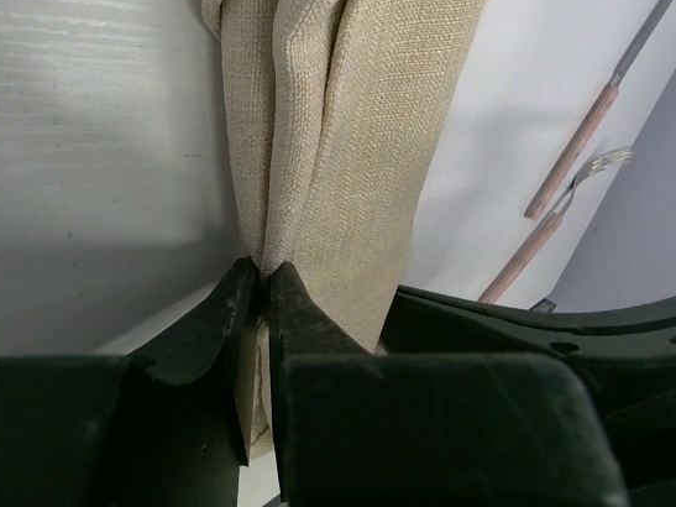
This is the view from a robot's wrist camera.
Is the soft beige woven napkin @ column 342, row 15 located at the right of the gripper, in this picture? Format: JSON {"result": true}
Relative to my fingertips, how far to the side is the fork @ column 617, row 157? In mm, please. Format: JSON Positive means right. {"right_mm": 316}
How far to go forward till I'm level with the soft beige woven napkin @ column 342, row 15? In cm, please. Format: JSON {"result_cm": 2.6}
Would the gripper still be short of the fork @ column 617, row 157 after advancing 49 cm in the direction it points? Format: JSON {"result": false}
